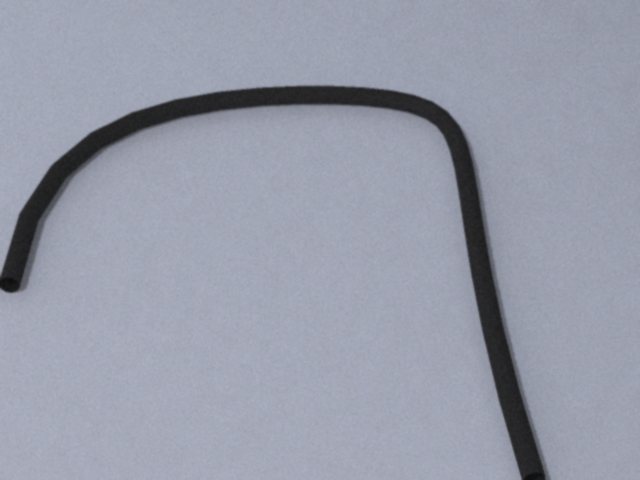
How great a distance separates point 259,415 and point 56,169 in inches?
4.72

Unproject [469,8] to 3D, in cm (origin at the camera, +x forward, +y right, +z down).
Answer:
(62.5, 5.5, -8.6)

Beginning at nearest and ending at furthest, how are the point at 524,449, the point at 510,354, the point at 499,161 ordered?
1. the point at 524,449
2. the point at 510,354
3. the point at 499,161

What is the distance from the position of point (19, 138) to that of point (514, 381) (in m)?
0.192

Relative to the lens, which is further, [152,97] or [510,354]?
[152,97]

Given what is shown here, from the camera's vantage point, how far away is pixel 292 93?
0.572 m

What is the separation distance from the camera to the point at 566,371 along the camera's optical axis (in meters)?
0.484

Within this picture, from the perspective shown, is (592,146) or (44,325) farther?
(592,146)

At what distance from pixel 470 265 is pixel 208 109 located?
0.114 meters

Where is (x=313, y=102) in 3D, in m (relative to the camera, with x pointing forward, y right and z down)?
(0.574, -0.002, -0.047)

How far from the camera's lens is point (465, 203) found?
53.1 centimetres

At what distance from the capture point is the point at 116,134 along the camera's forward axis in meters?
0.555

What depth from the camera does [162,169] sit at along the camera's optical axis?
1.799ft

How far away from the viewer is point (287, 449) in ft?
1.504

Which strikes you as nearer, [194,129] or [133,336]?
[133,336]

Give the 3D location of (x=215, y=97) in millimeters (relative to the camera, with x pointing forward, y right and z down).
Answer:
(569, -35, -48)

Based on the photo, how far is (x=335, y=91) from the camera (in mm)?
573

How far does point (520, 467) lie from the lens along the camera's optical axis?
45.0 cm

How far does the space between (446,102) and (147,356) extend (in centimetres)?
15.7

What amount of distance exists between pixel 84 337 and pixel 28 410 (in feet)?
0.104

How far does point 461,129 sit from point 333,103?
46mm

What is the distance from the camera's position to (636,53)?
0.606 m

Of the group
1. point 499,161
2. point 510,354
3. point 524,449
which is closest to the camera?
point 524,449
